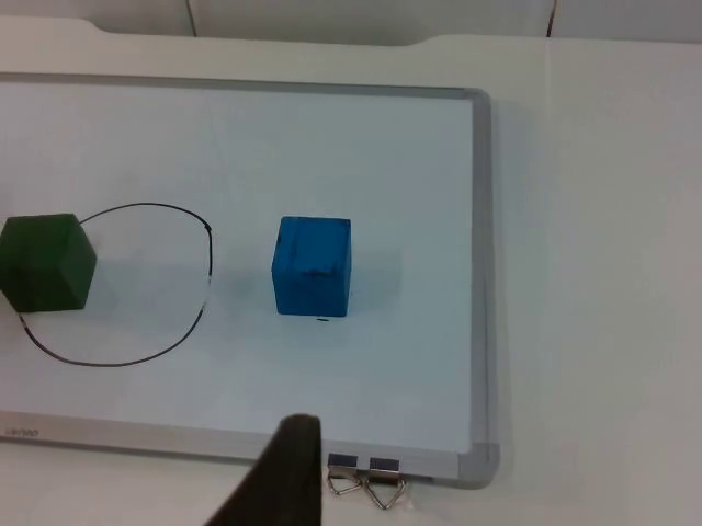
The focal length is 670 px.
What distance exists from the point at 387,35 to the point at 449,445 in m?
0.511

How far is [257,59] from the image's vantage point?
70.6 centimetres

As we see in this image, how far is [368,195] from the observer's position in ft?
1.831

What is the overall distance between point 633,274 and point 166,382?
0.345m

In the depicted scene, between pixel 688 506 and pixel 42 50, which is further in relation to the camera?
pixel 42 50

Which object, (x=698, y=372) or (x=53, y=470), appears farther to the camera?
(x=698, y=372)

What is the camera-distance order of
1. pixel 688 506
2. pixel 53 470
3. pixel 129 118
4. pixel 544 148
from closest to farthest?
pixel 688 506 < pixel 53 470 < pixel 544 148 < pixel 129 118

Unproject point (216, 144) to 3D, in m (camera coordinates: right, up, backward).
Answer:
(-0.121, 0.126, -0.611)

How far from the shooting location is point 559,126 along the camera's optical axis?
2.015 feet

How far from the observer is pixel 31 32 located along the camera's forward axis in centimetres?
75.8

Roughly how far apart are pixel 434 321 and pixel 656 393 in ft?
0.489

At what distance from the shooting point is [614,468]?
40.3 centimetres

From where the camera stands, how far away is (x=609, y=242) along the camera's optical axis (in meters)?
0.520

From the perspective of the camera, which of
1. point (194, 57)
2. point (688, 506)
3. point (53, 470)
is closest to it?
point (688, 506)

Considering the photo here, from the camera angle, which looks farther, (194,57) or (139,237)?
(194,57)

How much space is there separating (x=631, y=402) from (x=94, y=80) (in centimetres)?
57.9

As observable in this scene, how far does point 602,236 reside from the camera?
52.5 centimetres

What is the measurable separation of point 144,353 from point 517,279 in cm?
27.4

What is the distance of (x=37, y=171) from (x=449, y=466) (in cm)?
43.9

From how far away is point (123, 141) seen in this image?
2.026 ft

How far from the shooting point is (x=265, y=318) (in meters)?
0.480

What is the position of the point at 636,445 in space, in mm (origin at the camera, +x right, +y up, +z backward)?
(175, -100, -412)

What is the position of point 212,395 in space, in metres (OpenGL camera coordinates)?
(-0.091, -0.075, -0.442)
